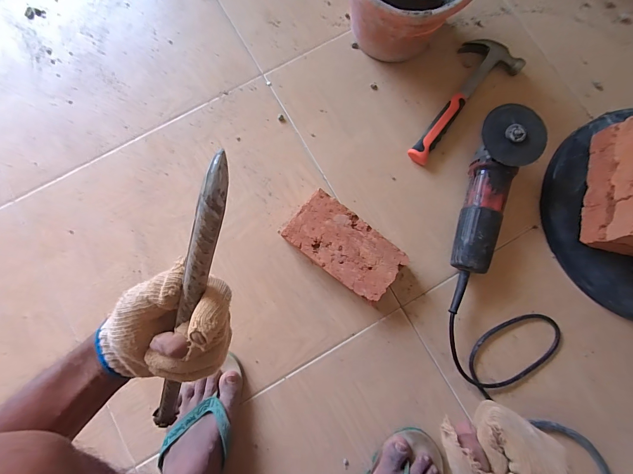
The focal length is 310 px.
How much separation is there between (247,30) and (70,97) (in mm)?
356

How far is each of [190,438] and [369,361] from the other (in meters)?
0.292

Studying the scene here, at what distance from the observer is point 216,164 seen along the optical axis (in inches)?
6.46

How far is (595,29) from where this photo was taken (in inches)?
23.91

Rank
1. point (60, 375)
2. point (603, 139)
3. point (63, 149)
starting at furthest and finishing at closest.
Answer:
point (63, 149) → point (603, 139) → point (60, 375)

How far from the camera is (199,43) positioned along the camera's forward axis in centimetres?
61.1

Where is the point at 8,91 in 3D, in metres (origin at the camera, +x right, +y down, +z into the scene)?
(-0.585, -0.278, 0.596)

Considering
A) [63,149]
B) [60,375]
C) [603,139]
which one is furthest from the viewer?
[63,149]

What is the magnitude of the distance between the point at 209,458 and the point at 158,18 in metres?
0.775

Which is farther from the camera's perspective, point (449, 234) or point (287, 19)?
point (287, 19)

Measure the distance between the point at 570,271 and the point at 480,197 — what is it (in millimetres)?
220

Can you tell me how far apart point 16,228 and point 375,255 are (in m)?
0.625

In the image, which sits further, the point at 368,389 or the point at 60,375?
the point at 368,389

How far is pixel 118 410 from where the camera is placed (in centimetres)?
51.4

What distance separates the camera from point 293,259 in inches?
21.10

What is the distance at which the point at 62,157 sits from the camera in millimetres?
577

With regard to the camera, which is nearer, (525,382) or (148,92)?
(525,382)

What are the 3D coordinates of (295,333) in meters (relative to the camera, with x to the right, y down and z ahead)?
(-0.035, 0.161, 0.526)

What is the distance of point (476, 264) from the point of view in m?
0.485

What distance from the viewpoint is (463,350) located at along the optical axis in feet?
1.724

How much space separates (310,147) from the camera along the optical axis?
1.890ft

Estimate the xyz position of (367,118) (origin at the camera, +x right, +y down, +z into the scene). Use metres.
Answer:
(0.095, -0.221, 0.584)

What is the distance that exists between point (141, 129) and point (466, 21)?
660 mm
